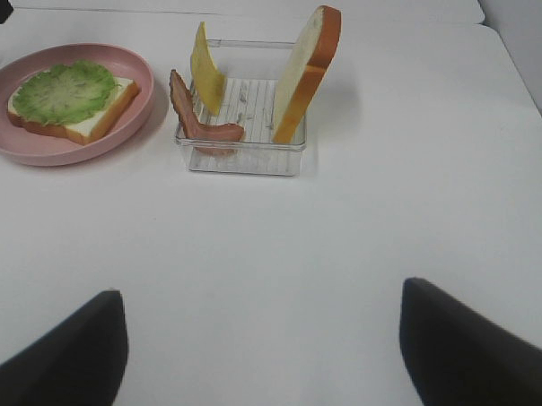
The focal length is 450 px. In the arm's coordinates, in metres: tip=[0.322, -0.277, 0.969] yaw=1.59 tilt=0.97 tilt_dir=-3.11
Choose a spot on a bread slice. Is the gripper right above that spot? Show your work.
Bread slice: pixel (315, 47)
Spot straight below the gripper: below the image
Gap right in the image ≈ 0.059 m
Gap up in the image ≈ 0.314 m
Image right, in the arm's axes = (cos(yaw), sin(yaw)) = (cos(1.59), sin(1.59)) = (-0.019, 1.000)
Image up, in the arm's axes = (-sin(yaw), cos(yaw)) = (-1.000, -0.019)
Move = gap right × image right + gap up × image up = 0.059 × (-0.019, 1.000) + 0.314 × (-1.000, -0.019) = (-0.315, 0.053) m
Target = tip + move = (0.322, -0.277) + (-0.315, 0.053) = (0.007, -0.224) m
Length of the move = √((-0.315)² + 0.053²) = 0.319 m
Lined up (within 0.02 m)? 0.319 ≥ 0.02, so no
